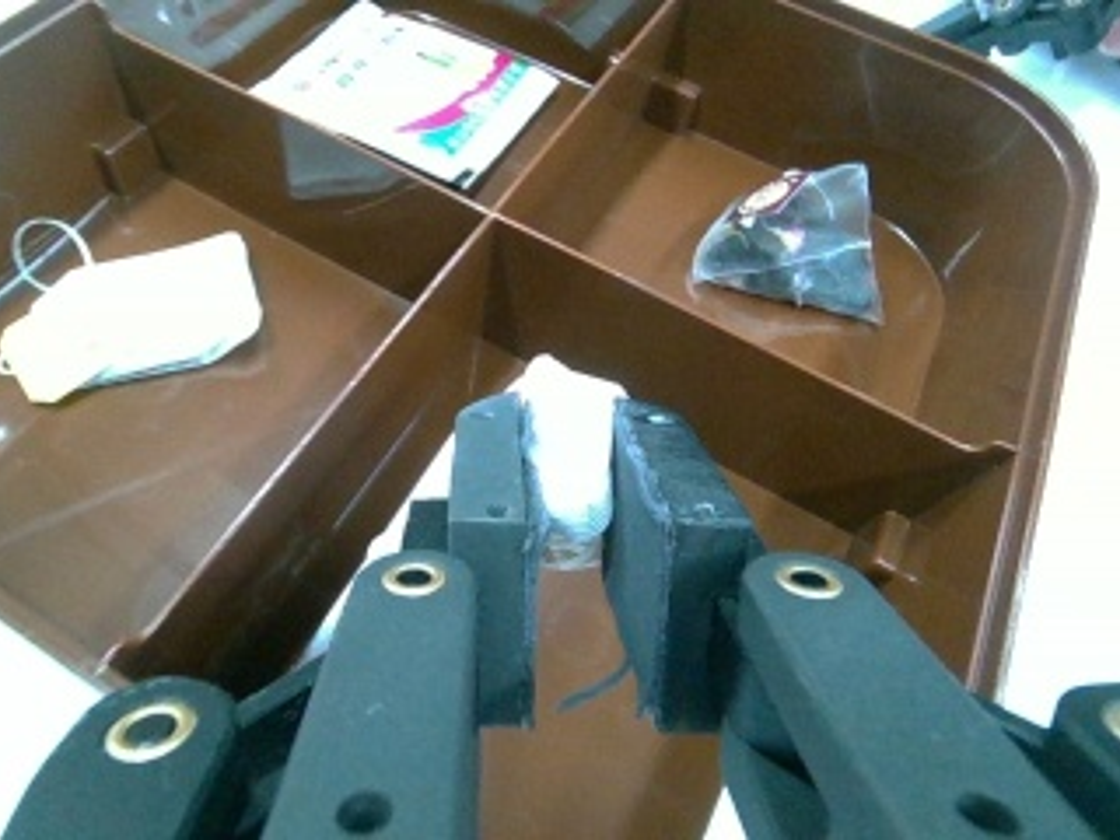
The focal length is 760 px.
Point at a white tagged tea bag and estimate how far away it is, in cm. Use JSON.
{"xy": [134, 316], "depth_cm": 20.4}
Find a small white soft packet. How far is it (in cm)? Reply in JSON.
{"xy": [565, 460], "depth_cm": 10.1}
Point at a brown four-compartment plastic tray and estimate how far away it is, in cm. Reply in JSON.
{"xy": [1058, 211], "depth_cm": 19.4}
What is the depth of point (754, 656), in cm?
6.8
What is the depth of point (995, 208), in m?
0.223
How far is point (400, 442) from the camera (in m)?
0.195
